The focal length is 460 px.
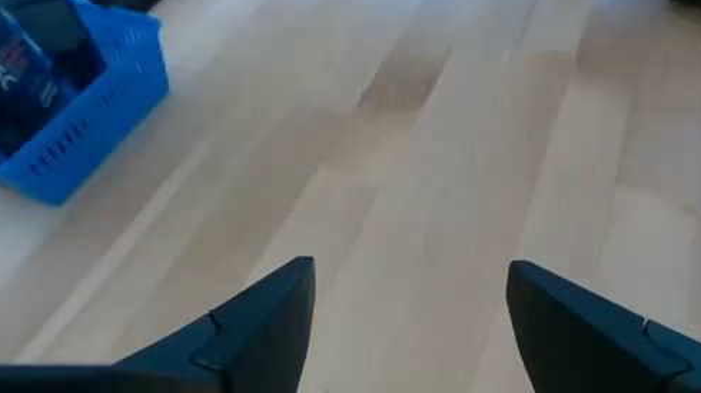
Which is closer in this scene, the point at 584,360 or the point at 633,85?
the point at 584,360

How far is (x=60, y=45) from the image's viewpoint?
0.335 metres

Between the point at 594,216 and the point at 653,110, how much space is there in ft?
0.360

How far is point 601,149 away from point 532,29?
13.5cm

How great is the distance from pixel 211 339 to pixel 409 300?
0.669ft

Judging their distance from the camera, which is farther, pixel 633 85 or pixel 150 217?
pixel 633 85

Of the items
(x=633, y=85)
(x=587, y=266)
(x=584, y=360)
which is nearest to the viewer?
(x=584, y=360)

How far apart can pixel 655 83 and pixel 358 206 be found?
9.72 inches

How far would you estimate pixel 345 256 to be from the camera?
0.915ft

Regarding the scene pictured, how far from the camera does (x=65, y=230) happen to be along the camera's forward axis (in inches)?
12.09

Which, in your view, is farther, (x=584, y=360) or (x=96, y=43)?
(x=96, y=43)

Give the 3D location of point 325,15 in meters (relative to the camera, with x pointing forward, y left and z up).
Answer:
(0.421, 0.022, 0.165)

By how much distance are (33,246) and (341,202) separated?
20.0cm

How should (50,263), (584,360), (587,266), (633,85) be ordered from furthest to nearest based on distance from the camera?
(633,85) → (50,263) → (587,266) → (584,360)

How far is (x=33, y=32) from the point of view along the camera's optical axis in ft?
1.057

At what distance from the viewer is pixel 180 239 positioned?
0.970 ft

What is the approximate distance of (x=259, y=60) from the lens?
39.1 centimetres

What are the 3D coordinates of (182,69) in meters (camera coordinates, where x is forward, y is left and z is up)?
(0.392, 0.141, 0.107)

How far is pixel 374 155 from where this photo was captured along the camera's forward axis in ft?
1.057

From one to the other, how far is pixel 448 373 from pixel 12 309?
254mm

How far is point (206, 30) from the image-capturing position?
421 mm

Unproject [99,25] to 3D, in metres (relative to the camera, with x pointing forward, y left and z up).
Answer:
(0.359, 0.192, 0.131)

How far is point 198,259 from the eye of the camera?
28.6 cm
